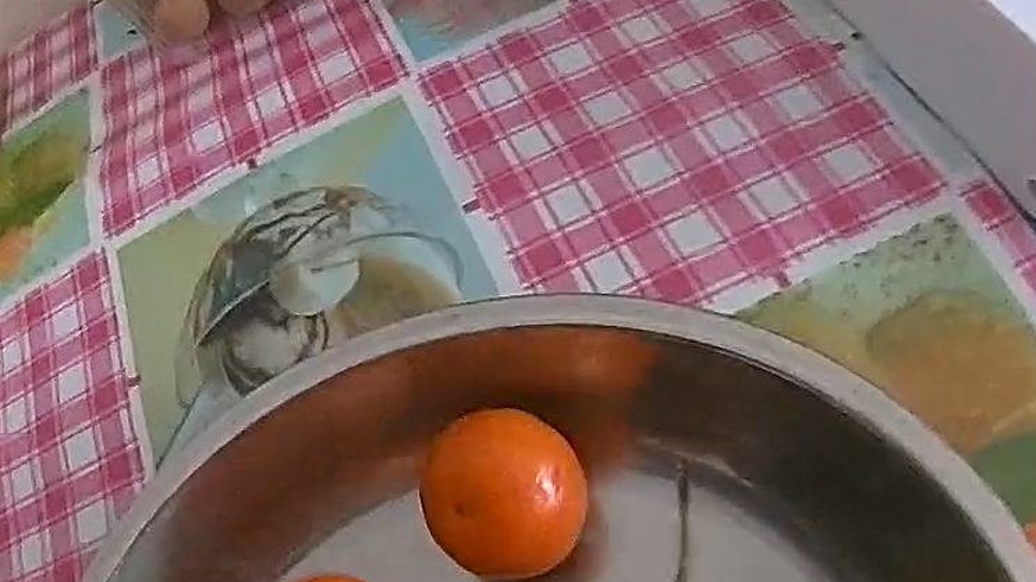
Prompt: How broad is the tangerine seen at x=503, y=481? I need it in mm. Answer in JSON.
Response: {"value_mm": 36}

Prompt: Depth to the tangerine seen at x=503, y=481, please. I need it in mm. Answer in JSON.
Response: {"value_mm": 176}

